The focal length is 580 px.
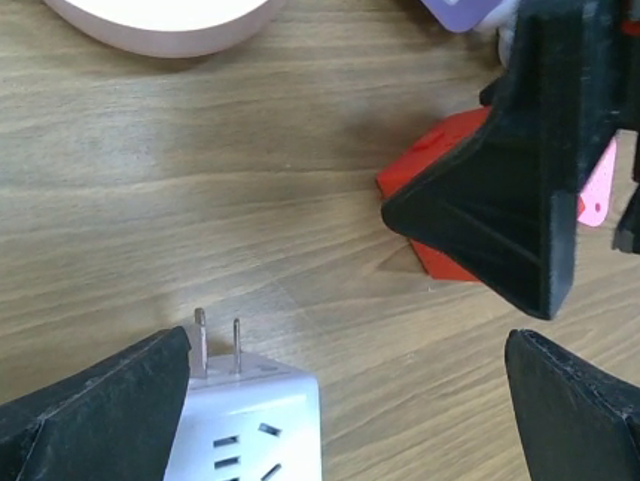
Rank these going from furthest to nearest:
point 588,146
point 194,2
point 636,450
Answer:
point 194,2 > point 588,146 > point 636,450

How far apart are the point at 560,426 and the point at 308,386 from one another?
0.318 feet

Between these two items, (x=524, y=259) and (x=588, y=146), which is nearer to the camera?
(x=588, y=146)

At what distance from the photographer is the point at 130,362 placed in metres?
0.120

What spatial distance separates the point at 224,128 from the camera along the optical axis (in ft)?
0.763

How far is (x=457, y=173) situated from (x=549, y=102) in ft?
0.174

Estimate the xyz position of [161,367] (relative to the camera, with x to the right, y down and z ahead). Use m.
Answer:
(-0.036, 0.029, 0.135)

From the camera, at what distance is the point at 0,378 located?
0.192 meters

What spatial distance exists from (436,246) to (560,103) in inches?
3.46

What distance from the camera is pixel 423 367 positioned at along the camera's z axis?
0.285m

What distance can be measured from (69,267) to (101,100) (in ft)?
0.191

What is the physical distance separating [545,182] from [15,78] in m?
0.166

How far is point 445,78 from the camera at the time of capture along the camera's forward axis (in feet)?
0.962

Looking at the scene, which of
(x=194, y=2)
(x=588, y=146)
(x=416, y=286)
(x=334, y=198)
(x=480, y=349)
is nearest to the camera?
(x=588, y=146)

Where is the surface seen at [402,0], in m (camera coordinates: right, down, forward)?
(0.039, -0.113, 0.279)

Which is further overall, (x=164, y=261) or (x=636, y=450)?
(x=164, y=261)

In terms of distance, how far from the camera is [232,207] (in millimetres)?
234

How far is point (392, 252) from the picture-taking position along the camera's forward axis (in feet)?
0.903

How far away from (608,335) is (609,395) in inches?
12.42

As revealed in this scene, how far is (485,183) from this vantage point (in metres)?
0.177

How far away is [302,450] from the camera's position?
184 millimetres

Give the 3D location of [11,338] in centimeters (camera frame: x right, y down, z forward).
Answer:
(-9.9, 3.2, 19.4)

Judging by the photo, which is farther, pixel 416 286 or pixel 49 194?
pixel 416 286
